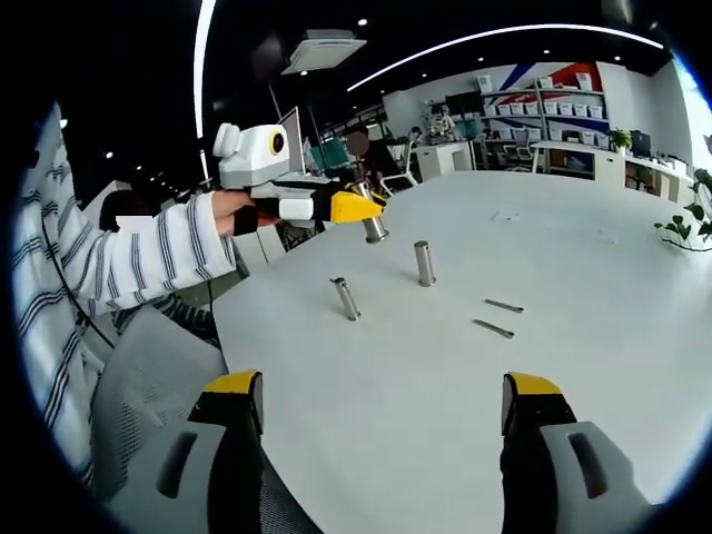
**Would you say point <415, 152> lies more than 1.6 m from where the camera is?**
Yes

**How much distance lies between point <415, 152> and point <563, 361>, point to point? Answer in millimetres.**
About 3712 mm apart.

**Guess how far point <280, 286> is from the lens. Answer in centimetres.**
Roughly 46.9 cm from the viewpoint.

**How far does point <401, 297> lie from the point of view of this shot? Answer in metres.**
The depth is 0.334 m.

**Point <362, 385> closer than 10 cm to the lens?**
No

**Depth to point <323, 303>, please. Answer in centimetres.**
37.5 cm, roughly.

